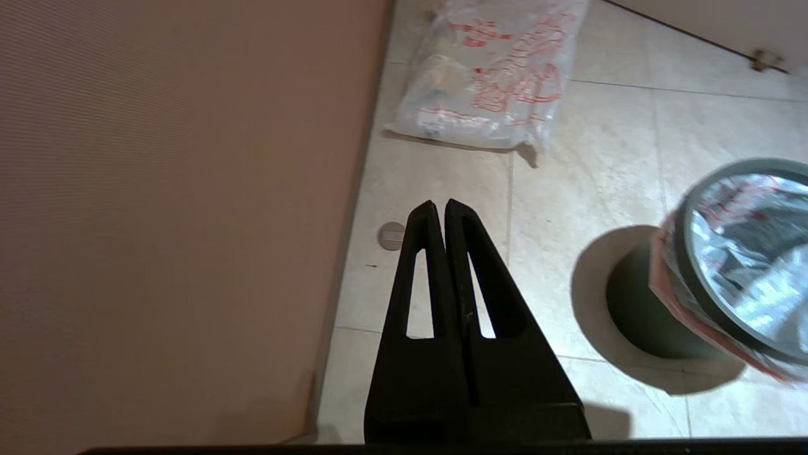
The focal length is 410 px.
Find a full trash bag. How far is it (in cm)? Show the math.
Position in the image: (490, 76)
Endpoints: (418, 46), (564, 86)
Span in the image = sqrt((564 - 418)^2 + (86 - 46)^2) = 151 px
Physical span ≈ 32.3 cm
Distance = focal length * physical span / span in the image = 410 * 32.3 / 151 = 87.7 cm
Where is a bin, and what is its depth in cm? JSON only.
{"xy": [637, 303], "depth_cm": 62.9}
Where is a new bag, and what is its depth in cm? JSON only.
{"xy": [745, 253], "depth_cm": 60.1}
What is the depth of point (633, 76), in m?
0.894
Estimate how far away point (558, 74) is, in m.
0.775
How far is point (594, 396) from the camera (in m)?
0.671
